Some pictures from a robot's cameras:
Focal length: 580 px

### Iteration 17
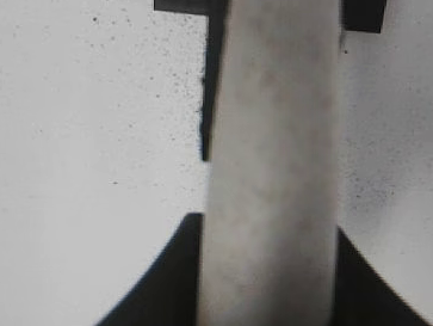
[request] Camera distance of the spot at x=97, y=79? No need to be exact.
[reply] 8 in or so.

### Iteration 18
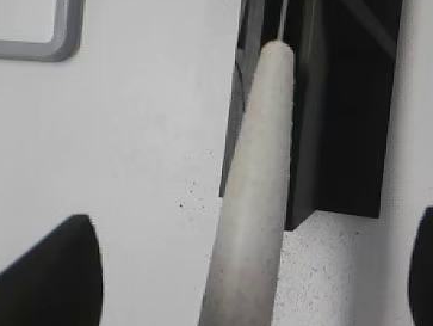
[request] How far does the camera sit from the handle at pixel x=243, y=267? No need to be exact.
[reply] That's 6 in.
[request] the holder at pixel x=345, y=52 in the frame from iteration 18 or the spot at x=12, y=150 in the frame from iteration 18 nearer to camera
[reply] That would be the holder at pixel x=345, y=52 in the frame from iteration 18.
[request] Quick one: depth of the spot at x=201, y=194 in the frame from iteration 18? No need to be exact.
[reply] Somewhere near 12 in.
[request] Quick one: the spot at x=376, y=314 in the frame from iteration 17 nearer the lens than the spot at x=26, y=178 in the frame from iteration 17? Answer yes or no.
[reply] yes
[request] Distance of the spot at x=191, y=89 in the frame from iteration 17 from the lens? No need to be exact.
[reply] It's 8 in away.
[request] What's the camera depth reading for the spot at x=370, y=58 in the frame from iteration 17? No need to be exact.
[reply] It's 8 in away.
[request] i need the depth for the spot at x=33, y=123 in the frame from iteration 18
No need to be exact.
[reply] Estimated at 13 in.
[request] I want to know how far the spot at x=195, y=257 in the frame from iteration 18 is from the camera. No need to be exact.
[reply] I'd estimate 12 in.
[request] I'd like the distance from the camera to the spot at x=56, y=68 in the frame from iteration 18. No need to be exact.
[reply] The spot at x=56, y=68 in the frame from iteration 18 sits about 12 in away.
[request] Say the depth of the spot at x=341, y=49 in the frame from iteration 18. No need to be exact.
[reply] 10 in from the camera.
